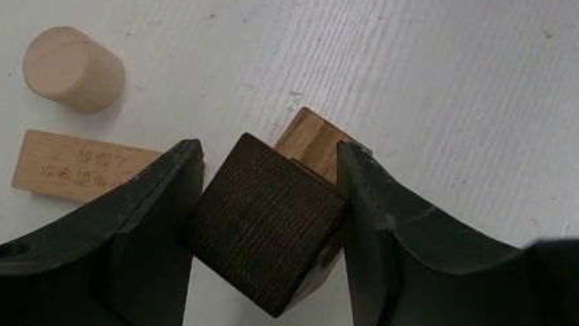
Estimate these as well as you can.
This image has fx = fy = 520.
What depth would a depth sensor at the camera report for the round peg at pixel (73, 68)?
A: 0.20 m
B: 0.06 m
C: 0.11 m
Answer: A
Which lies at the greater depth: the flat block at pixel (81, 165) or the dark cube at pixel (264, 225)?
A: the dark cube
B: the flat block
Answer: B
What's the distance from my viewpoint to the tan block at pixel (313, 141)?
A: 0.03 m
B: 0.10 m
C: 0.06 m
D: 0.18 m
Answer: D
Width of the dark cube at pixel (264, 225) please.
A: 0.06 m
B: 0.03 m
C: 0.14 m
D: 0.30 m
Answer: B
